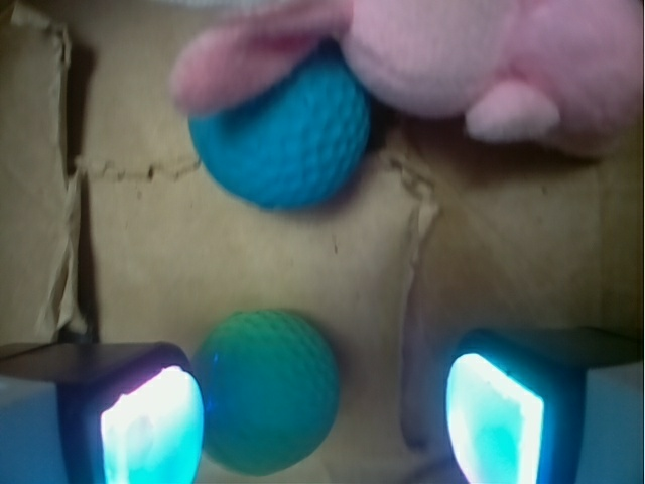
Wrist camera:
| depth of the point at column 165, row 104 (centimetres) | 10.1 |
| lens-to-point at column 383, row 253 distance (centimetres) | 9.7 |
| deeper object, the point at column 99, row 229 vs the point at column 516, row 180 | point at column 99, row 229 |
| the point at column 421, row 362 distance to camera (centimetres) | 9.7 |
